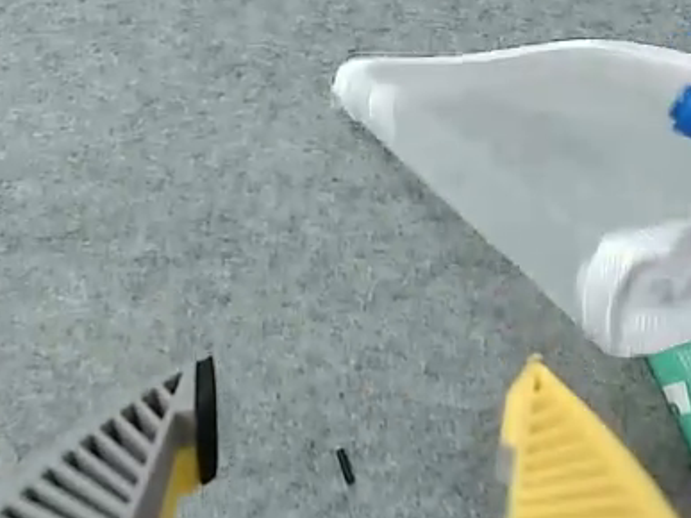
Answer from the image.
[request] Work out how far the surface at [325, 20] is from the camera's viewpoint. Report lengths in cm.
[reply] 40.5 cm
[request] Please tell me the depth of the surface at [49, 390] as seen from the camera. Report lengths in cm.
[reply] 29.7 cm
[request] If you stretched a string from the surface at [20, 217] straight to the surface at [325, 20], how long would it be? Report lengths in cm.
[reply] 17.9 cm
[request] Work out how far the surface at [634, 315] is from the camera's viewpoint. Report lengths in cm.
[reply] 18.4 cm
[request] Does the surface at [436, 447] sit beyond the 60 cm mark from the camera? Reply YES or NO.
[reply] NO
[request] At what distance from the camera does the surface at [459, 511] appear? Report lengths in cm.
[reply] 28.1 cm
